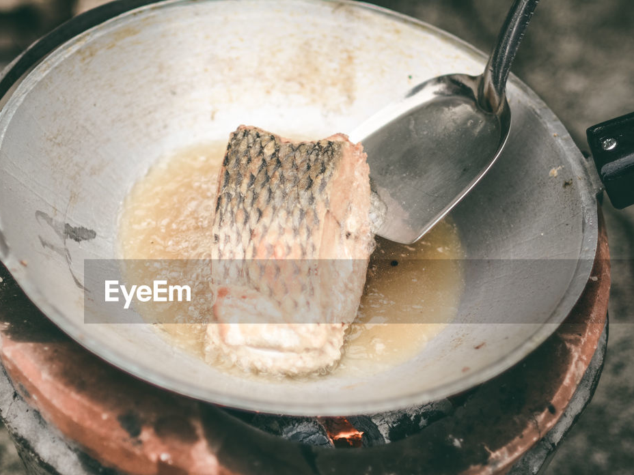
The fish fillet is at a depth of 415 mm.
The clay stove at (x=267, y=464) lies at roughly 370 mm from the camera.
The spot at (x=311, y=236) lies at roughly 415 mm from the camera.
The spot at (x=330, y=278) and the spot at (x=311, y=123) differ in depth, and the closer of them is the spot at (x=330, y=278).
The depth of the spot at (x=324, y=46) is 508 mm.
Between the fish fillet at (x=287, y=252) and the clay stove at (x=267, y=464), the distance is 113 mm.
